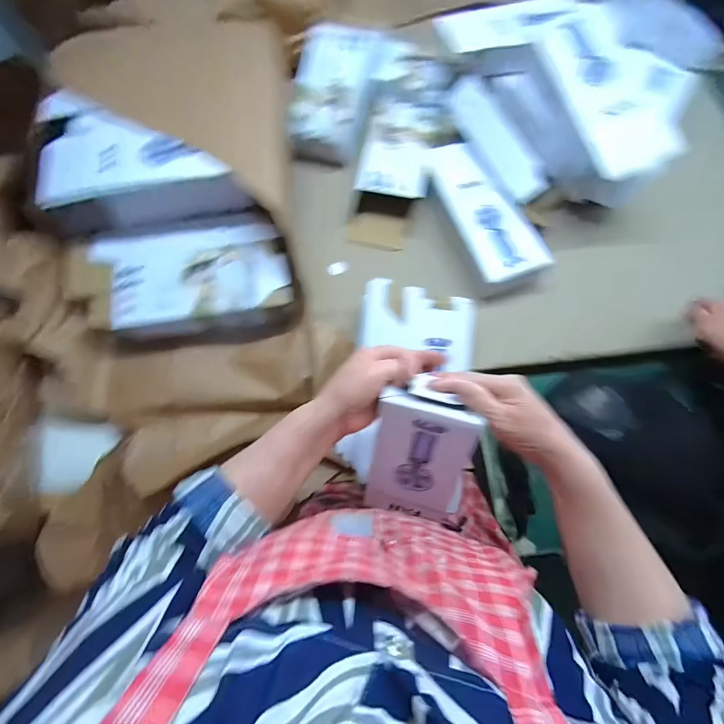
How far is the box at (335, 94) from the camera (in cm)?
64.9
